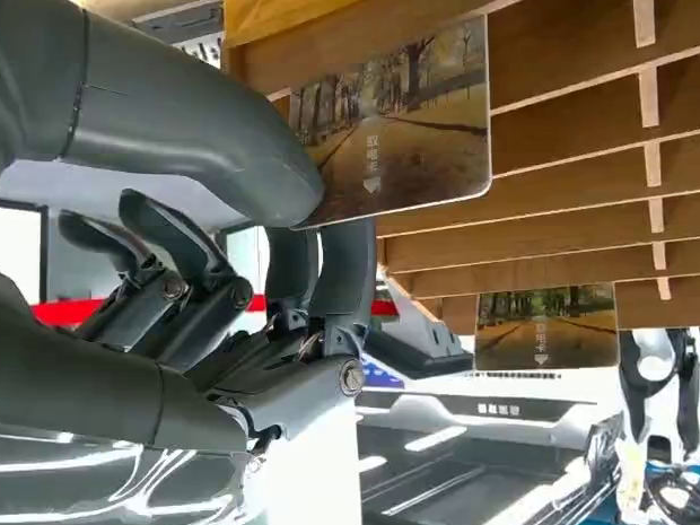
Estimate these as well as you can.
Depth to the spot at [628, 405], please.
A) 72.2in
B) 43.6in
A) 72.2in
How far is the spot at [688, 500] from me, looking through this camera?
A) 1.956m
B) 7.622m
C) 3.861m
A) 1.956m
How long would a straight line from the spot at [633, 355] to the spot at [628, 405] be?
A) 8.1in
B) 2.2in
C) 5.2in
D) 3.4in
A) 8.1in
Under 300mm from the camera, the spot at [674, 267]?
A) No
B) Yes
B) Yes
